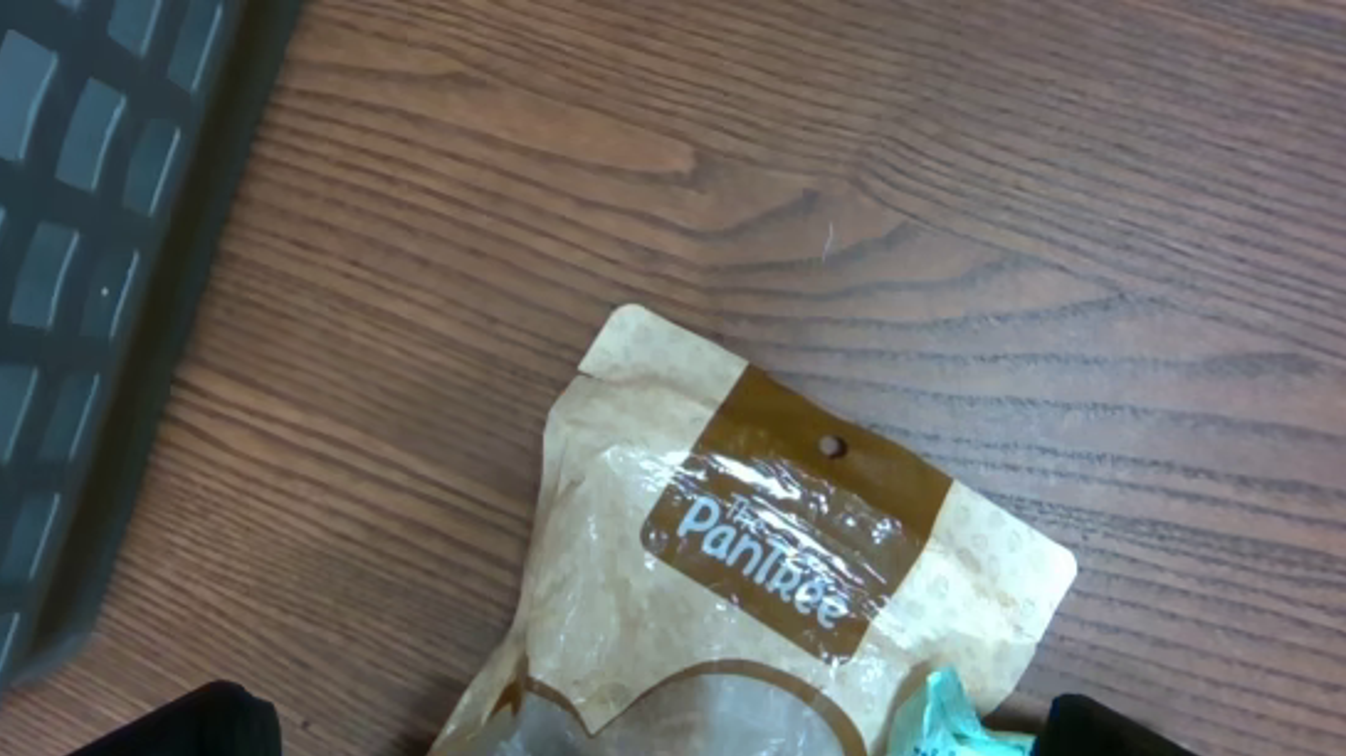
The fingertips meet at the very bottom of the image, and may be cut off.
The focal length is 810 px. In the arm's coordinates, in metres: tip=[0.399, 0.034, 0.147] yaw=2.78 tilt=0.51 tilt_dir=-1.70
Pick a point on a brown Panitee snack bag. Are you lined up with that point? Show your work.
Brown Panitee snack bag: at (769, 569)
Spot straight below the gripper: (703, 587)
Offset right in the picture ~ 0.018 m
Offset up in the picture ~ 0.005 m
Picture right, in the arm's axes = (cos(yaw), sin(yaw)) = (cos(2.78), sin(2.78)) = (-0.935, 0.354)
Picture up, in the arm's axes = (-sin(yaw), cos(yaw)) = (-0.354, -0.935)
Move = offset right * picture right + offset up * picture up = 0.018 * (-0.935, 0.354) + 0.005 * (-0.354, -0.935) = (-0.019, 0.002) m
New position = tip + move = (0.399, 0.034) + (-0.019, 0.002) = (0.380, 0.036) m
Length of the move = sqrt((-0.019)**2 + 0.002**2) = 0.019 m
Lined up (within 0.02 m)? 0.019 < 0.02, so yes
